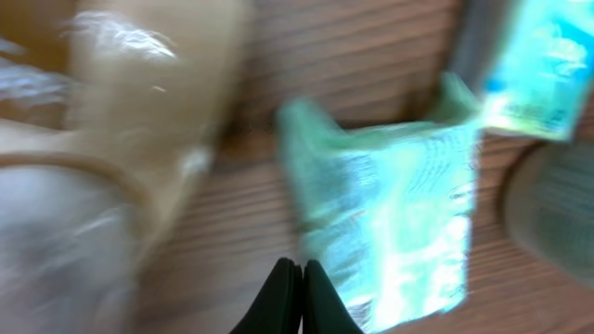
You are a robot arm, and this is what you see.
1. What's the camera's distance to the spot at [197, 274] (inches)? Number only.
5.4
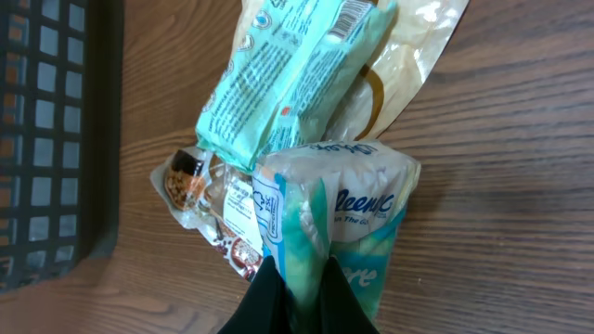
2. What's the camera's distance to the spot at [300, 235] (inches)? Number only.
2.6
